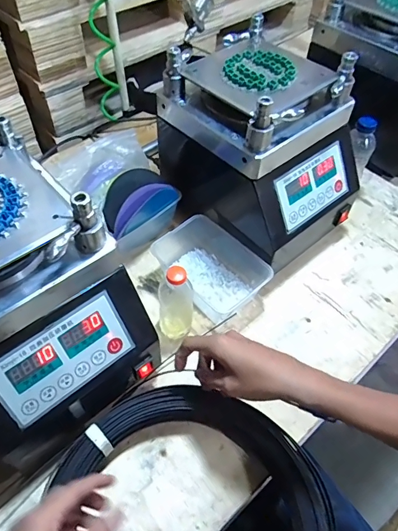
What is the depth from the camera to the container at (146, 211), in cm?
69.9
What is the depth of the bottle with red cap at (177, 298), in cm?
57.5
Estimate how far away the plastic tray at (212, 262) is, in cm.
65.1
